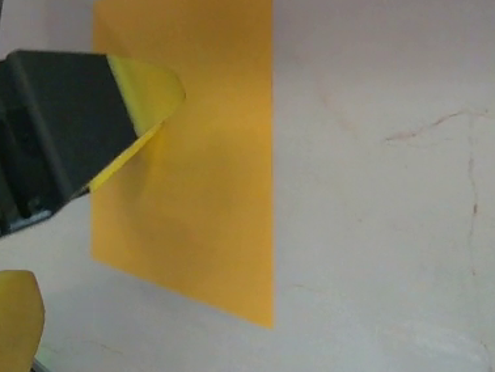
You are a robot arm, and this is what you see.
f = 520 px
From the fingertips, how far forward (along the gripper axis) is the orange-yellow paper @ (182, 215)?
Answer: 17.8 centimeters forward.
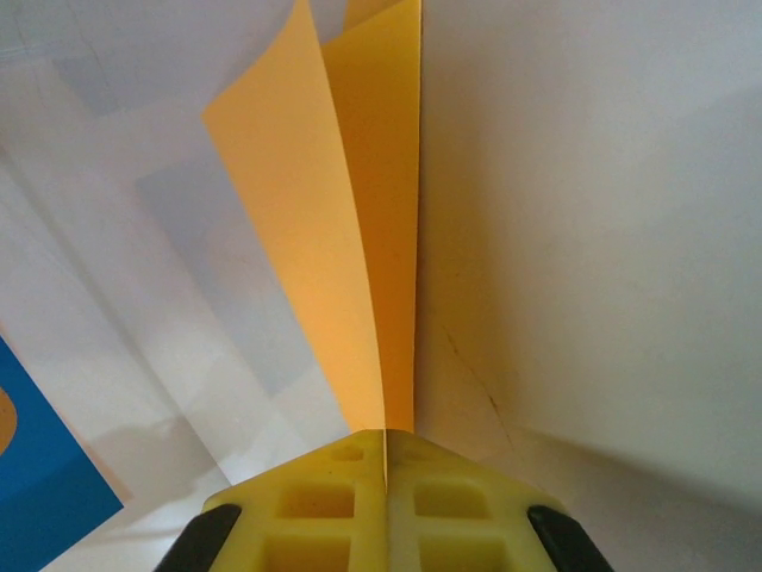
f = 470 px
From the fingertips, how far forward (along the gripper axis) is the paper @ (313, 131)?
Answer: 3.0 centimeters forward.
